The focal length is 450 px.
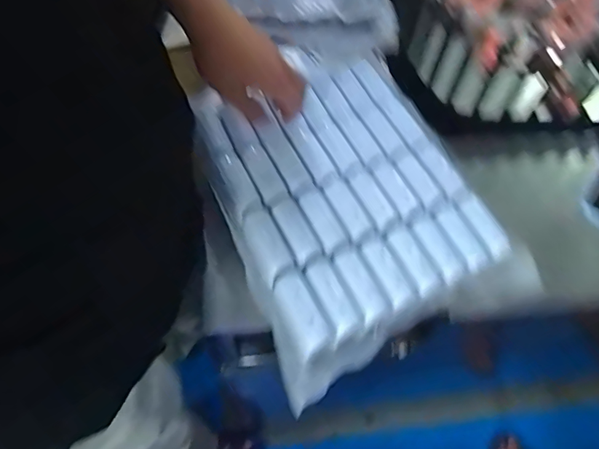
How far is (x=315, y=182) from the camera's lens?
1.685 feet

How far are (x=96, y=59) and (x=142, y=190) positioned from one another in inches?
6.40

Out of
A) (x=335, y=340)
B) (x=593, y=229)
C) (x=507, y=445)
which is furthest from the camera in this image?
(x=507, y=445)

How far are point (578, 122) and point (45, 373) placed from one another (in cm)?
76.2

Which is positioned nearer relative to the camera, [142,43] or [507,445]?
[142,43]

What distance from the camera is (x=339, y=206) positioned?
0.498 metres

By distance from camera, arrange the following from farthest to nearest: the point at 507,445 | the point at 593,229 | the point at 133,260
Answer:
the point at 507,445 → the point at 593,229 → the point at 133,260

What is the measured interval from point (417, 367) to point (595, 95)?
882 millimetres

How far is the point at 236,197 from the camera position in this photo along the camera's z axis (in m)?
0.496

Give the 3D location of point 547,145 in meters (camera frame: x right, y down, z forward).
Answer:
(0.373, -0.119, 0.651)

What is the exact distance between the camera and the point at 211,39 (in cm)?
41.9

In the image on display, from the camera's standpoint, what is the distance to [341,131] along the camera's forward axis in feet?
1.830

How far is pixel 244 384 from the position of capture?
128.3 centimetres

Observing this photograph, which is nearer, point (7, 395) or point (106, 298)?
point (7, 395)

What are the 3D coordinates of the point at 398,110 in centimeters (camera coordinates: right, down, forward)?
(12.8, -14.7, 57.0)

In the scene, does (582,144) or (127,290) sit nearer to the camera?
(127,290)

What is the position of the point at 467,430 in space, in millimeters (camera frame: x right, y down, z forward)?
(487, 595, 1303)

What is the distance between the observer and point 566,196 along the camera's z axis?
25.23 inches

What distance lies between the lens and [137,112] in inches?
22.35

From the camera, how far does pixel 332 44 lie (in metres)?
0.717

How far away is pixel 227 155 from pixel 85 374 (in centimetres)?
27.2

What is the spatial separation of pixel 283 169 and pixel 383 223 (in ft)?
0.430

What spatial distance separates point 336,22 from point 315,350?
542mm
